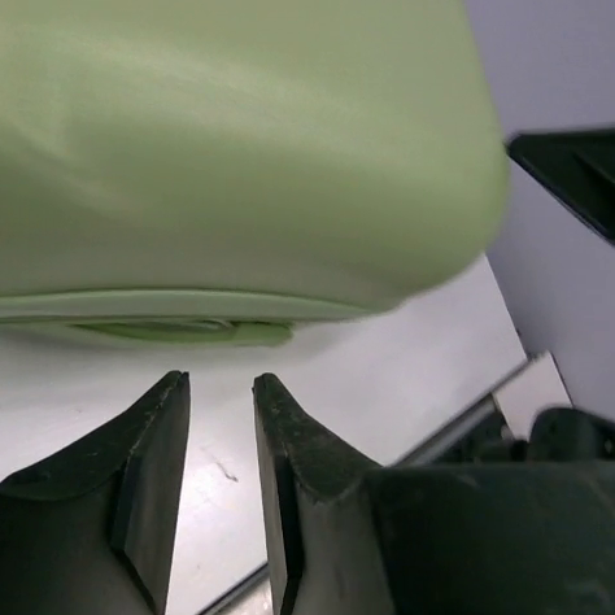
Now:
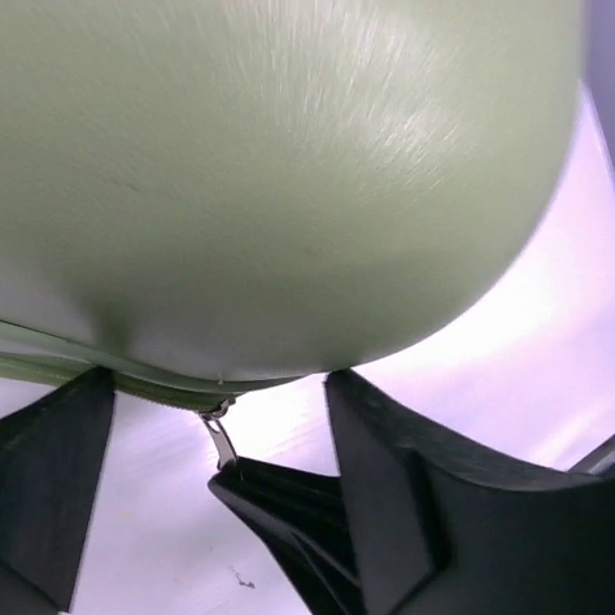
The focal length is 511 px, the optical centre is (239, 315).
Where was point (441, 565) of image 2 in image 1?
on the gripper
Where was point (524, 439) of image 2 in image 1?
[427, 388]
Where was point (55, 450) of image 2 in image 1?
on the gripper
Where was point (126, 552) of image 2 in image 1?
hidden
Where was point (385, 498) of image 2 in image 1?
on the gripper
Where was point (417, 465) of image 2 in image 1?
on the gripper
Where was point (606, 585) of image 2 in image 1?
on the gripper
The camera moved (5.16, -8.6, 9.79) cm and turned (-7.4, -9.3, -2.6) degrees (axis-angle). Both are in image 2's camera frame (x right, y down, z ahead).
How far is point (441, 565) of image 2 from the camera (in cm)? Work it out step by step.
Match in image 1: it moves with the camera, so can't triangulate
Depth by eye ≈ 8.1 cm
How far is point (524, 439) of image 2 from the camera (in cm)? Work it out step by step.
Match in image 1: (427, 388)
Lens distortion: small
With the camera's turn undone = (427, 388) rotated by (7.4, 9.3, 2.6) degrees = (523, 335)
Disparity in y = 335 - 439 = -104 px
Pixels from centre = 335 - 315 = 20 px
Depth = (focal length × move down - pixels from centre × move ahead) / disparity = (511 × (-8.6) - 20 × 9.79) / (-104) = (-4394.6 - 195.8) / (-104) = -4590.4 / (-104) = 44.1 cm
